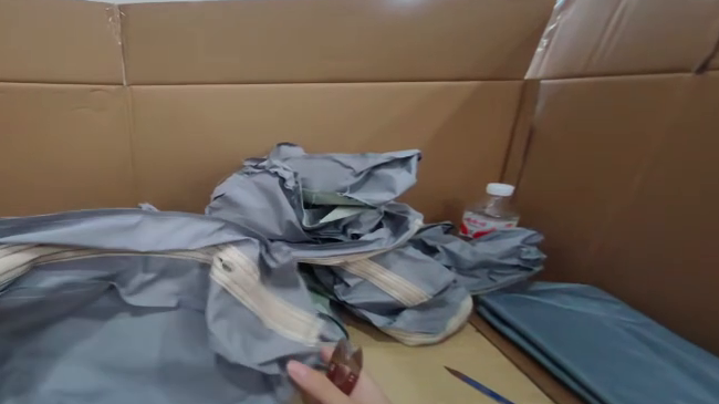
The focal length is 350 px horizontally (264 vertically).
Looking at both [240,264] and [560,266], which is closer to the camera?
[240,264]

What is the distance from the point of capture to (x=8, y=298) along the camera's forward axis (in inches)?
5.83

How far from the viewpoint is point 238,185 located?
46.2 cm

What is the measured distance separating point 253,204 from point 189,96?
13.18 inches

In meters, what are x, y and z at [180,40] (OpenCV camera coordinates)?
(-0.295, -0.390, 0.547)

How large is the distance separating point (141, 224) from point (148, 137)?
493 millimetres

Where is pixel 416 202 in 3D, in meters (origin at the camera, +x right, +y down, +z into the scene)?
(0.104, 0.000, 0.842)

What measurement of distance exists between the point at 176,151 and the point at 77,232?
519 millimetres

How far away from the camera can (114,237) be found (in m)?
0.20

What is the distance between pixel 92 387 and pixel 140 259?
12.2 centimetres

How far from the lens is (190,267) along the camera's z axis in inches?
10.05

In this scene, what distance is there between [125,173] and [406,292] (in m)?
0.56

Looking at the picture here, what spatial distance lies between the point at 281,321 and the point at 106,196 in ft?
1.85

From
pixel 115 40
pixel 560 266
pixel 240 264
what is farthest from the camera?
pixel 560 266

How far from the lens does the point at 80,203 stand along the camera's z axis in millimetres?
588

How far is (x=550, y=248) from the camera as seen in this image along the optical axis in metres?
0.81

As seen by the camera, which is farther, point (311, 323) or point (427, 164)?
point (427, 164)

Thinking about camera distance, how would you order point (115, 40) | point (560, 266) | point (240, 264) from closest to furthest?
point (240, 264) < point (115, 40) < point (560, 266)

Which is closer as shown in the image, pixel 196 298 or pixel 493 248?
pixel 196 298

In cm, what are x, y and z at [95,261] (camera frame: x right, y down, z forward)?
(-17.7, 6.1, 20.7)

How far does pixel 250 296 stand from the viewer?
267mm

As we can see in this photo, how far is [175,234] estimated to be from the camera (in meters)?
0.23

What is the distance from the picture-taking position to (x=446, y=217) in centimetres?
88.7
